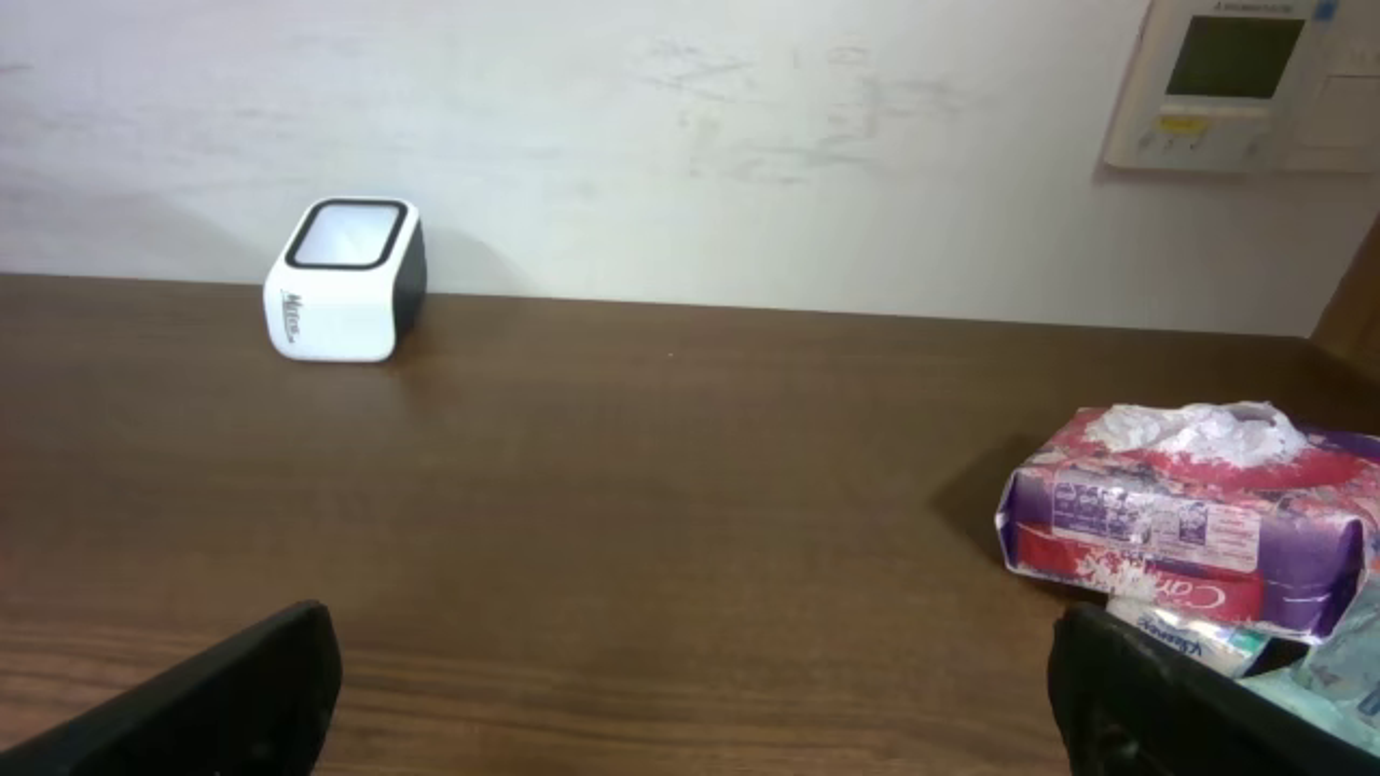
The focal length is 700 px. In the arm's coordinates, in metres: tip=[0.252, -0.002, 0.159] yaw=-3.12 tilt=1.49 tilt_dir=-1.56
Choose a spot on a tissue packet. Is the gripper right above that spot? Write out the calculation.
Tissue packet: pixel (1230, 542)
Spot straight below the gripper: below the picture
Gap right in the picture ≈ 0.216 m
Gap up in the picture ≈ 0.141 m
Picture right, in the arm's axes = (cos(yaw), sin(yaw)) = (cos(-3.12), sin(-3.12)) = (-1.000, -0.022)
Picture up, in the arm's axes = (-sin(yaw), cos(yaw)) = (0.022, -1.000)
Move = gap right * picture right + gap up * picture up = 0.216 * (-1.000, -0.022) + 0.141 * (0.022, -1.000) = (-0.213, -0.146) m
Target = tip + move = (0.252, -0.002) + (-0.213, -0.146) = (0.039, -0.148) m
Distance to move = sqrt((-0.213)^2 + (-0.146)^2) = 0.258 m
Lined up (within 0.02 m)? 0.258 >= 0.02, so no
